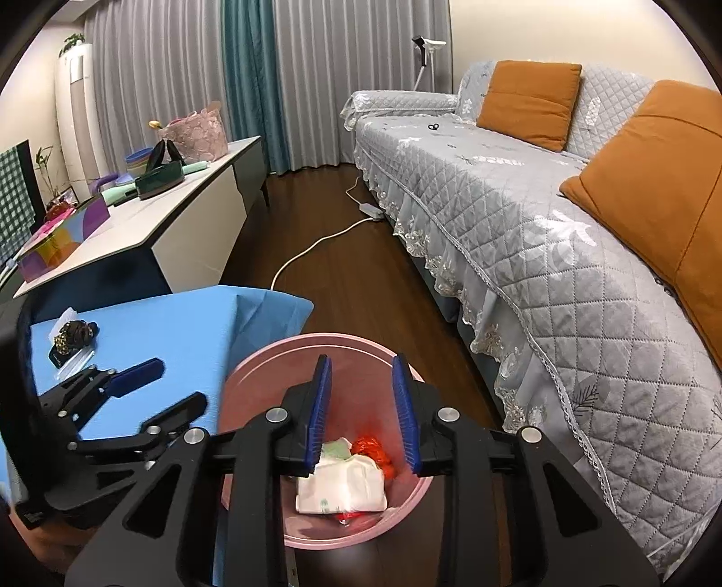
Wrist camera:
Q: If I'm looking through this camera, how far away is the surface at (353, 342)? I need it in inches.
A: 13.1 in
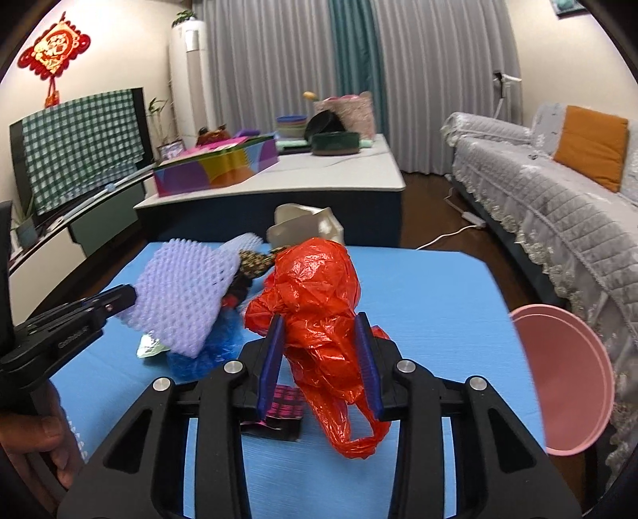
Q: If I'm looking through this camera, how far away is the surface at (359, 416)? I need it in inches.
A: 6.8 in
